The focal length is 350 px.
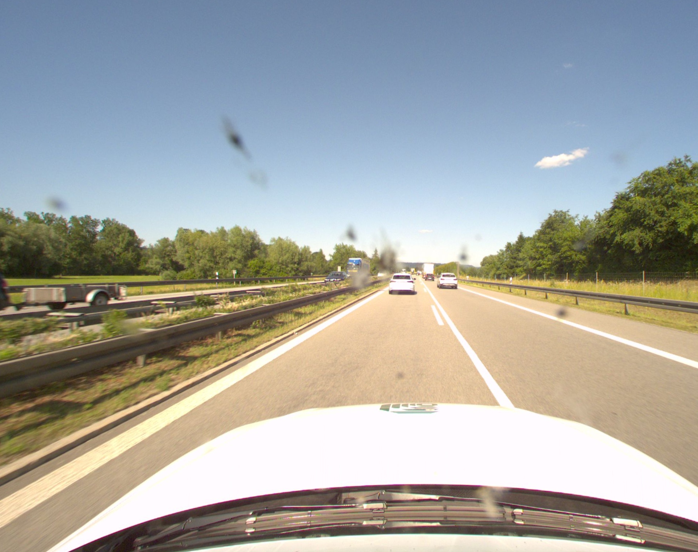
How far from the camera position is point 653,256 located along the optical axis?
41625mm

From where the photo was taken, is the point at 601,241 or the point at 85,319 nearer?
the point at 85,319

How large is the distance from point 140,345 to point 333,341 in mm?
3732

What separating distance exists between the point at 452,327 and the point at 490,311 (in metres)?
4.54

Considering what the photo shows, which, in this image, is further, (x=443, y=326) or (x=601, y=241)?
(x=601, y=241)

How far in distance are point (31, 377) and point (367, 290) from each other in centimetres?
2250

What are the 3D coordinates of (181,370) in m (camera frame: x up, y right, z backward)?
(-1.34, -2.33, -5.55)

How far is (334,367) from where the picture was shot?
19.3 ft

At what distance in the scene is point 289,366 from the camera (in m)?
5.94

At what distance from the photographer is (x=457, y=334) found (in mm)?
8254

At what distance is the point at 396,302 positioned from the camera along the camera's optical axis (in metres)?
17.4

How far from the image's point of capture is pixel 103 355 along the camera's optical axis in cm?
466

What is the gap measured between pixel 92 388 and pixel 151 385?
0.59 meters

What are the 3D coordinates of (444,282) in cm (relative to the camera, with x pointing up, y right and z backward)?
(-58, 899, -3187)

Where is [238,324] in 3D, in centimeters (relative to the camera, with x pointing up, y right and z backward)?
(-98, -218, -770)

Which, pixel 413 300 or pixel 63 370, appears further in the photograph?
pixel 413 300

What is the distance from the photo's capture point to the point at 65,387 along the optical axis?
4.74 meters

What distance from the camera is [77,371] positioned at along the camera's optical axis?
4.26 m

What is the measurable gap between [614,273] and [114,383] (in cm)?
6571

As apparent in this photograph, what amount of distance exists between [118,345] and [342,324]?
20.6ft

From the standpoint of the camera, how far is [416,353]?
6.44m

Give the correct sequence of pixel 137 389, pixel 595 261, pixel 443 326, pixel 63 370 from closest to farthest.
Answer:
pixel 63 370 < pixel 137 389 < pixel 443 326 < pixel 595 261

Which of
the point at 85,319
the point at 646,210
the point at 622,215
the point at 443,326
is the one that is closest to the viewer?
the point at 85,319
